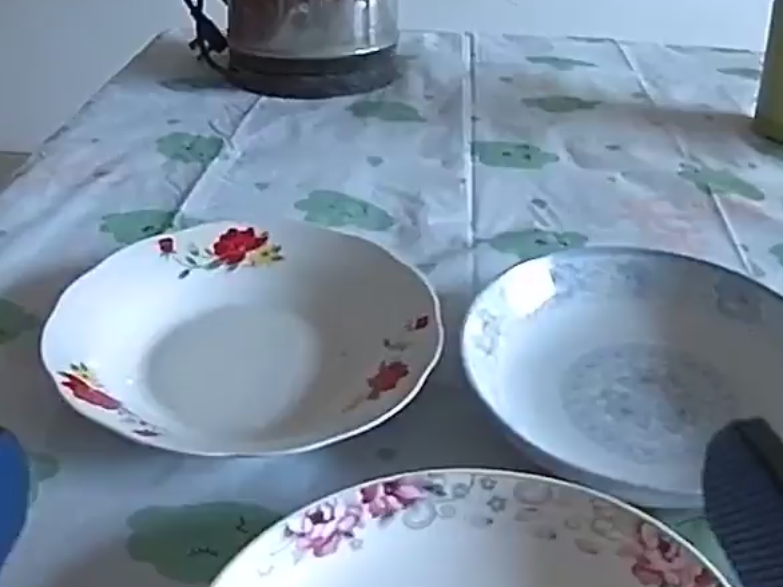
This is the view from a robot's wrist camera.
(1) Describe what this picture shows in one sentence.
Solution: Three empty flower-decorated dishes sit on a table with a patterned cover, with a metal kettle-like container behind them and parts of a gripper at the edges.
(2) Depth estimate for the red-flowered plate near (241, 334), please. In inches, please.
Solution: 15.3in.
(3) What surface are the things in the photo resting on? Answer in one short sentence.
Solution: They are on a table covered with a pale cloth that has green cloud-like shapes on it.
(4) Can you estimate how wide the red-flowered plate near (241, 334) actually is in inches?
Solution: 7.0in.
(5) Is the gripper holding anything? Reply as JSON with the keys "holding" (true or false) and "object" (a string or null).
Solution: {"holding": false, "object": null}
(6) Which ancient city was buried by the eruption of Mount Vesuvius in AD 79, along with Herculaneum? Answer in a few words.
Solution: Pompeii
